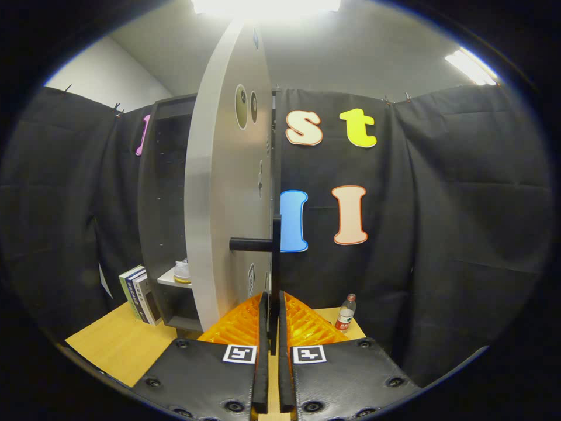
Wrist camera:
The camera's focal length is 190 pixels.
Q: I need to know if point (x=280, y=82) is closer than 2 meters to the camera. (Y/N)
A: Y
Q: How far is point (x=127, y=303) away from point (x=338, y=223) (m)? Digits only.
A: 1.134
Q: Work out how far point (x=338, y=223) is from the camera's viewpoint. I need it in m. Digits only.
A: 0.816
Q: What's the extra depth of point (x=123, y=276) beyond point (x=145, y=152) (m)? Digits only.
A: 0.105
